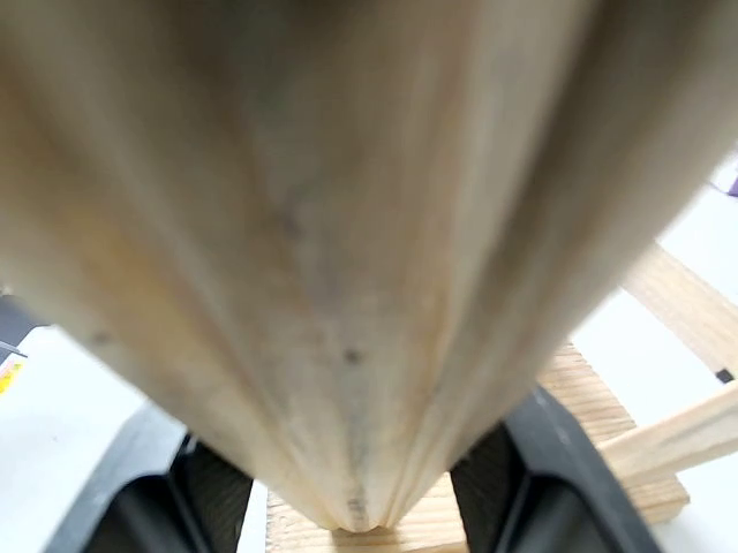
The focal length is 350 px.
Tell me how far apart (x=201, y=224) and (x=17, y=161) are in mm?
19

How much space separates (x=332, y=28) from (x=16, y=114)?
0.032 metres

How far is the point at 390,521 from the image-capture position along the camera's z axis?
90 mm

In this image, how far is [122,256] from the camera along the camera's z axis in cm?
4.0

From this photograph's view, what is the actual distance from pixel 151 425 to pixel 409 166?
0.059m

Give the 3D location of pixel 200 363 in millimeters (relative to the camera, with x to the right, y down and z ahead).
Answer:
(-22, 10, 49)

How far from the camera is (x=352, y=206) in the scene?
0.123ft

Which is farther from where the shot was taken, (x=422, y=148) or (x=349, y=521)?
(x=349, y=521)

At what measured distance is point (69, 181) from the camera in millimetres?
36

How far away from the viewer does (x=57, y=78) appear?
3.3cm

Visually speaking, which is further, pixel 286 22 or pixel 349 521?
pixel 349 521

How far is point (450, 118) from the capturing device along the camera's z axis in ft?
0.112

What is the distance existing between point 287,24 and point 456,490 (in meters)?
0.085

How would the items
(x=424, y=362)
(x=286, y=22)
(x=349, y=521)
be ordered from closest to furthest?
(x=286, y=22), (x=424, y=362), (x=349, y=521)

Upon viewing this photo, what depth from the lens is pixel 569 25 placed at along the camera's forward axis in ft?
0.102

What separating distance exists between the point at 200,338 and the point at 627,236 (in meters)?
0.056

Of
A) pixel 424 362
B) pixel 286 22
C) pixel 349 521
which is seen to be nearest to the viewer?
pixel 286 22

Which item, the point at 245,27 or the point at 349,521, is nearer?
the point at 245,27

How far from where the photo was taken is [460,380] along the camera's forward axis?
0.055m

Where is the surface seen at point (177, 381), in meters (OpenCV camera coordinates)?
(-0.027, 0.013, 0.052)

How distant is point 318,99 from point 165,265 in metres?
0.025

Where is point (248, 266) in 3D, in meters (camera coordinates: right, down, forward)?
(-0.013, -0.003, 0.041)

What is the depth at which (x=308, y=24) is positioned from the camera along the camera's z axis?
30 mm
